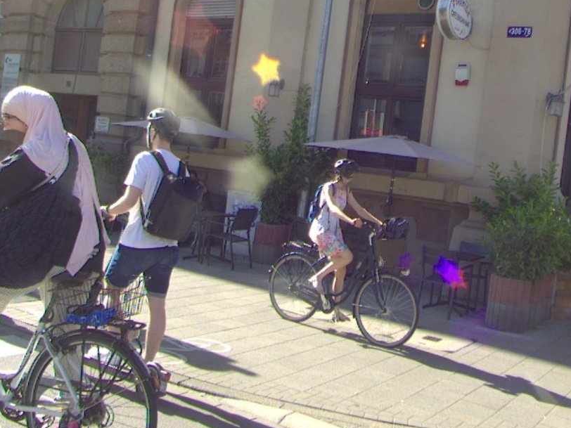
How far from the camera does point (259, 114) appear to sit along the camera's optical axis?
12441mm

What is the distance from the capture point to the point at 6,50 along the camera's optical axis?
16.6 meters

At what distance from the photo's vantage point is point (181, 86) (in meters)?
13.8

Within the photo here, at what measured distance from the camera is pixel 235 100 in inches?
503

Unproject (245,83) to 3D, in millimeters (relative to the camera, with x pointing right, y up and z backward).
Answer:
(-707, 2290, -12665)

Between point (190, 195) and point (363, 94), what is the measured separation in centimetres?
711

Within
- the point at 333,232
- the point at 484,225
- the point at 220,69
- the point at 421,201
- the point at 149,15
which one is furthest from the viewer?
the point at 220,69

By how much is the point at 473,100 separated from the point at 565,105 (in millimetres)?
1313

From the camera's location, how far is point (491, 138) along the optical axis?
9.86 meters

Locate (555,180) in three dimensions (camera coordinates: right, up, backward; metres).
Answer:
(3.83, 0.45, -9.59)

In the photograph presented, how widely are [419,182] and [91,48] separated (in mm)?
8717

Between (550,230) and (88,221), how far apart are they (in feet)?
22.0

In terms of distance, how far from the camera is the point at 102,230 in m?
3.41

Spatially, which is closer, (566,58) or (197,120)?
(566,58)

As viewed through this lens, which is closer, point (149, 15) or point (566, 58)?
point (566, 58)

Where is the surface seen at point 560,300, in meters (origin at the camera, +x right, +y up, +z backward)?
(3.87, -1.17, -9.59)

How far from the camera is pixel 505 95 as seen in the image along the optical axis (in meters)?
9.75

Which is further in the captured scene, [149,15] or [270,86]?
[149,15]

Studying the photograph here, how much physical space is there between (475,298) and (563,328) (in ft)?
4.29

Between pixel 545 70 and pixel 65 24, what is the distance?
1144cm

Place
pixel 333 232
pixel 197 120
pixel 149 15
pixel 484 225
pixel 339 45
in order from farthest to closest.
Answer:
pixel 149 15, pixel 197 120, pixel 339 45, pixel 484 225, pixel 333 232

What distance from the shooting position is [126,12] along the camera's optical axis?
1430 centimetres

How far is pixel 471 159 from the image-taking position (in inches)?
399
